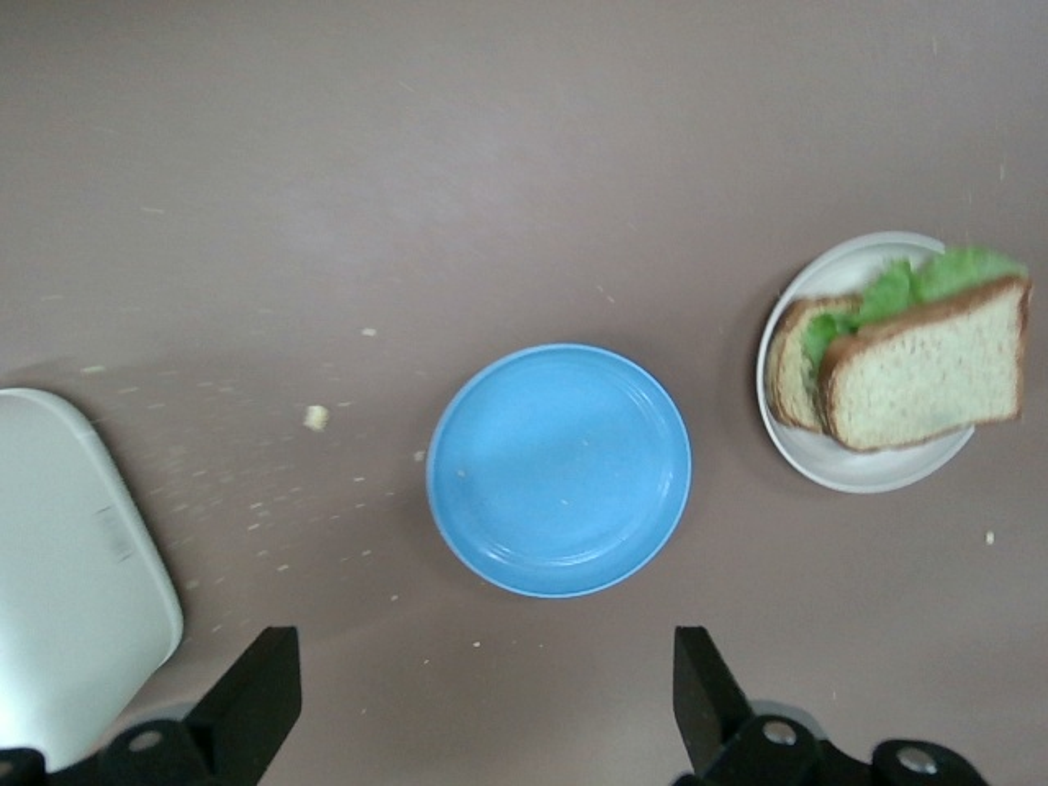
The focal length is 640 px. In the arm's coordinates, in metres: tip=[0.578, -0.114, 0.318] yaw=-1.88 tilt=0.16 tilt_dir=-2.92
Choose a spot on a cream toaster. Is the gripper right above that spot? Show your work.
Cream toaster: pixel (64, 557)
Spot straight below the gripper: (480, 391)
Gap right in the image ≈ -0.254 m
Gap up in the image ≈ -0.075 m
Image right, in the arm's axes = (cos(yaw), sin(yaw)) = (cos(-1.88), sin(-1.88)) = (-0.304, -0.953)
Image up, in the arm's axes = (-sin(yaw), cos(yaw)) = (0.953, -0.304)
Move = gap right × image right + gap up × image up = -0.254 × (-0.304, -0.953) + (-0.075) × (0.953, -0.304) = (0.006, 0.265) m
Target = tip + move = (0.578, -0.114) + (0.006, 0.265) = (0.584, 0.151) m
Length of the move = √(0.006² + 0.265²) = 0.265 m
Lined up (within 0.02 m)? 0.265 ≥ 0.02, so no
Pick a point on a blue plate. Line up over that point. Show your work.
Blue plate: pixel (559, 469)
Spot straight below the gripper: (480, 391)
Gap right in the image ≈ 0.059 m
Gap up in the image ≈ -0.065 m
Image right, in the arm's axes = (cos(yaw), sin(yaw)) = (cos(-1.88), sin(-1.88)) = (-0.304, -0.953)
Image up, in the arm's axes = (-sin(yaw), cos(yaw)) = (0.953, -0.304)
Move = gap right × image right + gap up × image up = 0.059 × (-0.304, -0.953) + (-0.065) × (0.953, -0.304) = (-0.080, -0.036) m
Target = tip + move = (0.578, -0.114) + (-0.080, -0.036) = (0.498, -0.150) m
Length of the move = √((-0.080)² + (-0.036)²) = 0.088 m
Lined up already (within 0.02 m)? 0.088 ≥ 0.02, so no
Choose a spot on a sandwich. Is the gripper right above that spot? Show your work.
Sandwich: pixel (919, 367)
Spot straight below the gripper: (480, 391)
Gap right in the image ≈ 0.305 m
Gap up in the image ≈ 0.017 m
Image right, in the arm's axes = (cos(yaw), sin(yaw)) = (cos(-1.88), sin(-1.88)) = (-0.304, -0.953)
Image up, in the arm's axes = (-sin(yaw), cos(yaw)) = (0.953, -0.304)
Move = gap right × image right + gap up × image up = 0.305 × (-0.304, -0.953) + 0.017 × (0.953, -0.304) = (-0.077, -0.296) m
Target = tip + move = (0.578, -0.114) + (-0.077, -0.296) = (0.501, -0.410) m
Length of the move = √((-0.077)² + (-0.296)²) = 0.306 m
Lined up (within 0.02 m)? 0.306 ≥ 0.02, so no
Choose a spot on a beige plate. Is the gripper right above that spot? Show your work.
Beige plate: pixel (850, 475)
Spot straight below the gripper: (480, 391)
Gap right in the image ≈ 0.296 m
Gap up in the image ≈ -0.081 m
Image right, in the arm's axes = (cos(yaw), sin(yaw)) = (cos(-1.88), sin(-1.88)) = (-0.304, -0.953)
Image up, in the arm's axes = (-sin(yaw), cos(yaw)) = (0.953, -0.304)
Move = gap right × image right + gap up × image up = 0.296 × (-0.304, -0.953) + (-0.081) × (0.953, -0.304) = (-0.167, -0.257) m
Target = tip + move = (0.578, -0.114) + (-0.167, -0.257) = (0.411, -0.371) m
Length of the move = √((-0.167)² + (-0.257)²) = 0.306 m
Lined up (within 0.02 m)? 0.306 ≥ 0.02, so no
